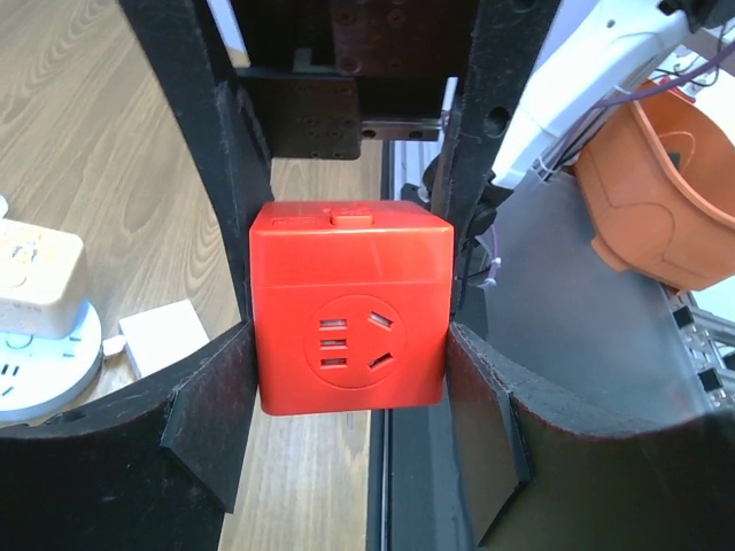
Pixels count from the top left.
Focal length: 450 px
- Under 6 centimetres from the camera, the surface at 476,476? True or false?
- False
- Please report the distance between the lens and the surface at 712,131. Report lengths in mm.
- Around 869 millimetres
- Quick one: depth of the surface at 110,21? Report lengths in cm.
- Around 57.5 centimetres
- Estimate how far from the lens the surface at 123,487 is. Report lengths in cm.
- Around 6.7 centimetres
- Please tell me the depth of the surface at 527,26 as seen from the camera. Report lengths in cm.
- Around 11.6 centimetres
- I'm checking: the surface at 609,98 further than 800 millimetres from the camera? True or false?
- False
